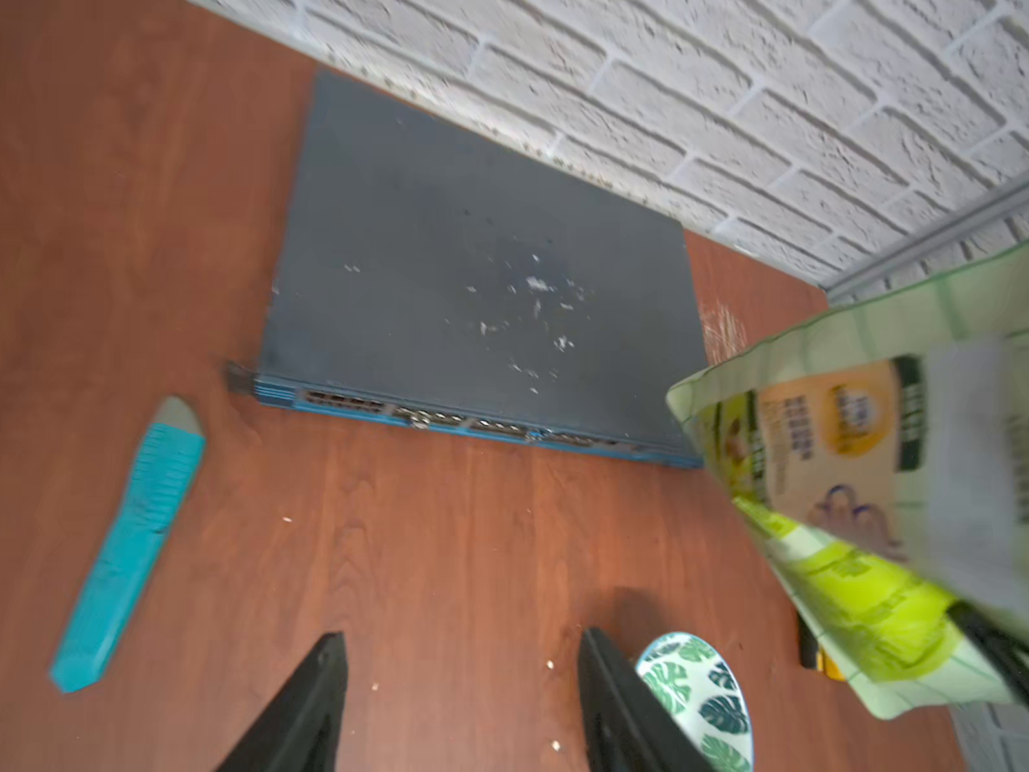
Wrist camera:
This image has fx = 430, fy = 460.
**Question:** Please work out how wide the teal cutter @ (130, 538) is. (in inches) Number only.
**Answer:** 1.2

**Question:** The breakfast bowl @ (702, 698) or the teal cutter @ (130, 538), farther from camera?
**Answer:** breakfast bowl

